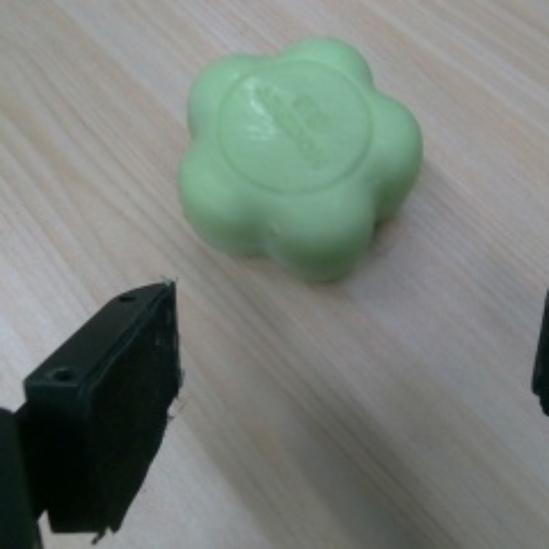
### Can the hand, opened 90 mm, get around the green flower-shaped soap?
Yes

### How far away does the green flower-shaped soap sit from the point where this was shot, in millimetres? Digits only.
121

